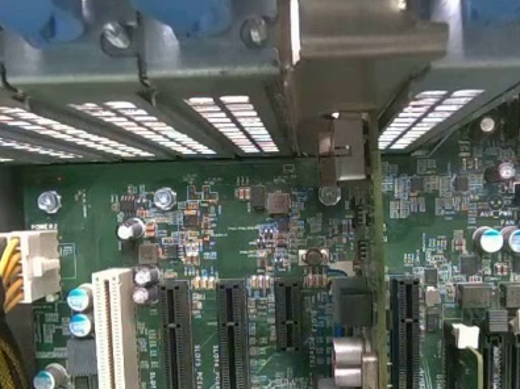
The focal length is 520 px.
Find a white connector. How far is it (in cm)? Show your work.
Location: (40, 243)
Edges: (22, 232), (29, 302)
Span in the image = sqrt((29 - 22)**2 + (302 - 232)**2) = 70 px
True span ~ 2.3 cm
Distance from the camera = focal length * true span / span in the image = 520 * 2.3 / 70 = 17.1 cm
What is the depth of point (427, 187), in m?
0.185
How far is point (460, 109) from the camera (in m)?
0.107
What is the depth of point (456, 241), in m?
0.186
